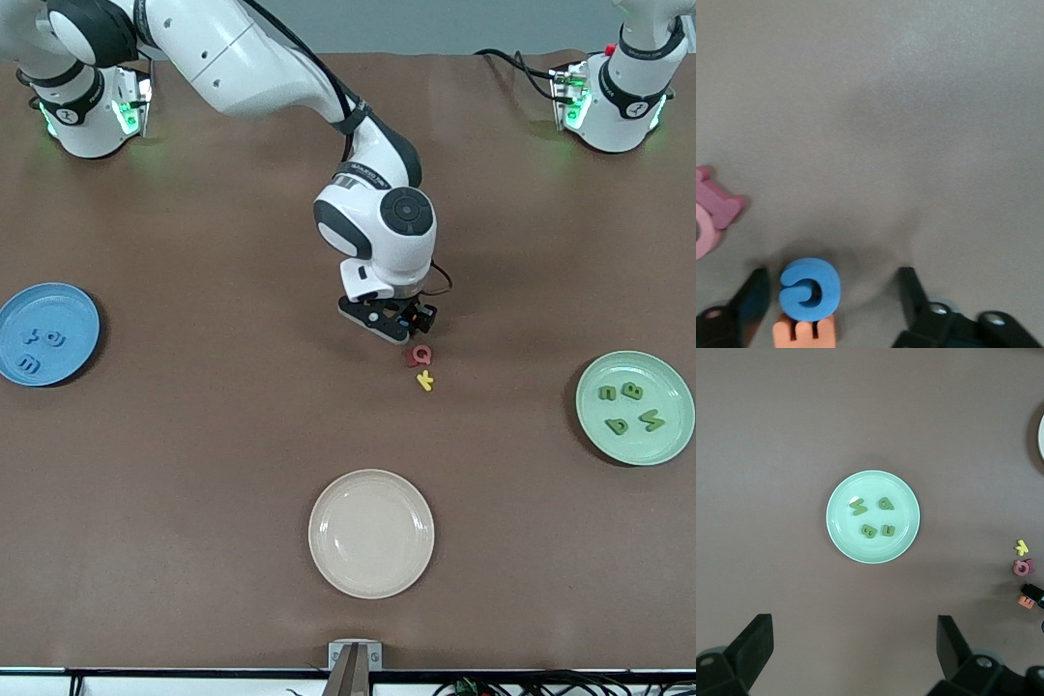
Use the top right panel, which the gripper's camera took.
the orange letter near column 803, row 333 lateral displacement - Left 1.4 centimetres.
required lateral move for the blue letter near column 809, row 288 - Left.
